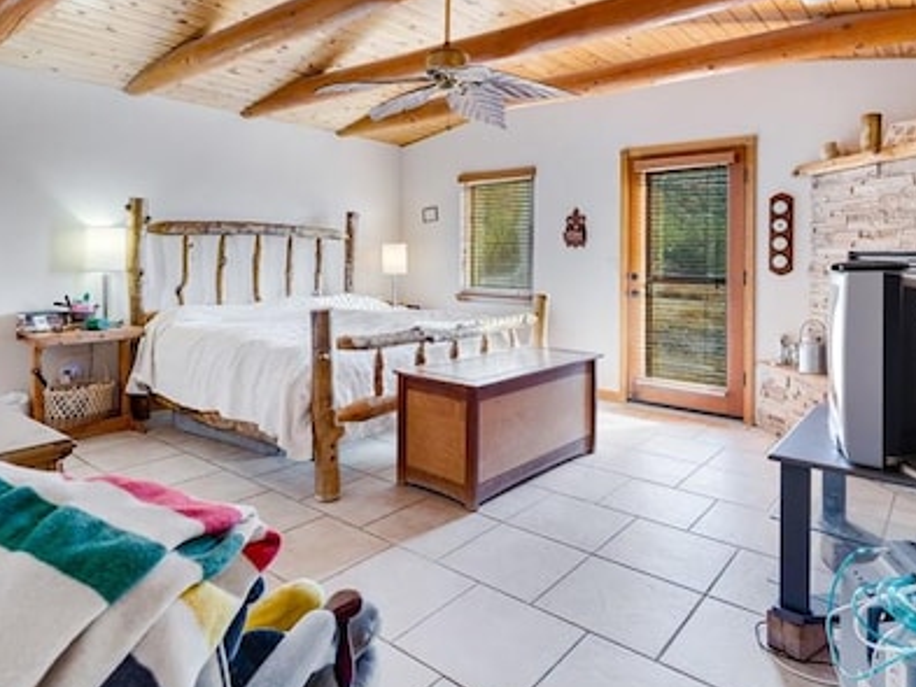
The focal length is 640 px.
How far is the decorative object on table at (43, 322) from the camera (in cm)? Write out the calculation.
Opposite edges: (17, 323), (69, 320)
Actual span ≈ 34.5 cm
Apparent span = √((69 − 17)² + (323 − 320)²) = 52 px
Depth = focal length × actual span / apparent span = 640 × 34.5 / 52 = 424.6 cm
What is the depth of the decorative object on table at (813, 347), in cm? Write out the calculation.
Opposite edges: (812, 319), (812, 375)
Actual span ≈ 37.0 cm
Apparent span = 375 − 319 = 56 px
Depth = focal length × actual span / apparent span = 640 × 37.0 / 56 = 422.9 cm
